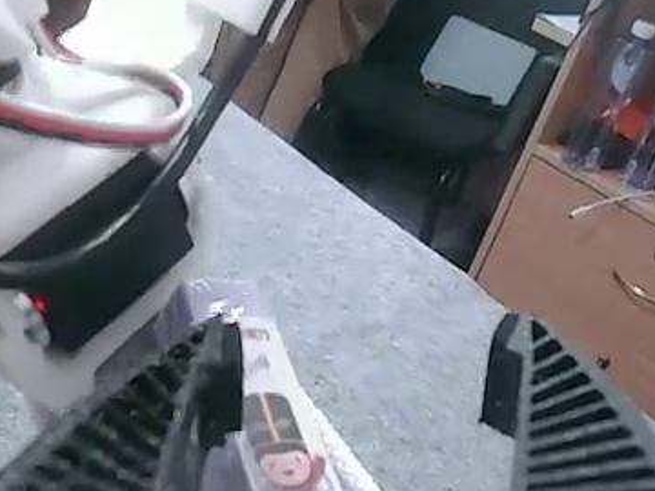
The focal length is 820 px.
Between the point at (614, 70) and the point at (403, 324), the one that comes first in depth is the point at (403, 324).
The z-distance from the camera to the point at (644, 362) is 1.25 meters.
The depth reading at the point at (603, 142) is 1.29 meters.
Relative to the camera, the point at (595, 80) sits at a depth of 1.29 meters.
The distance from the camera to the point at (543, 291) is 1.33 meters.
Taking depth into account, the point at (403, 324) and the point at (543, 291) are 0.91 meters apart.
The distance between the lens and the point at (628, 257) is 1.23 meters.
